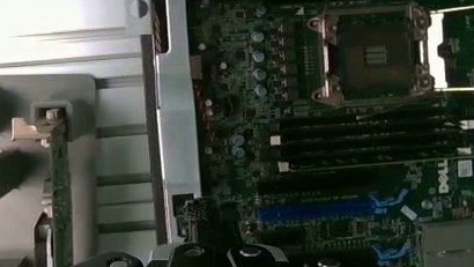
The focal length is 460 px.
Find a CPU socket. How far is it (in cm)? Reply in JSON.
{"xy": [373, 54], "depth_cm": 35.0}
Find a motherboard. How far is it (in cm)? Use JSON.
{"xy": [373, 83], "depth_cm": 35.1}
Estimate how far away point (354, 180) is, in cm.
35.5
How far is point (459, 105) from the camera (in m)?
0.35
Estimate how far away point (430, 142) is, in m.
0.35
